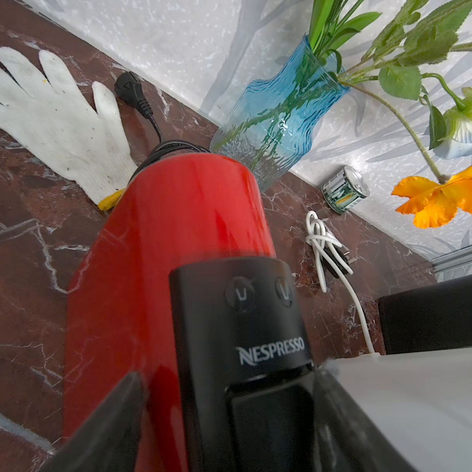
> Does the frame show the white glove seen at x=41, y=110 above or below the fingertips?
above
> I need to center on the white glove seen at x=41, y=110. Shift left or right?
left
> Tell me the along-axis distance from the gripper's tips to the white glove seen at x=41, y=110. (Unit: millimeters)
~263 millimeters
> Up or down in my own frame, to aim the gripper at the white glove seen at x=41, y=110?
up
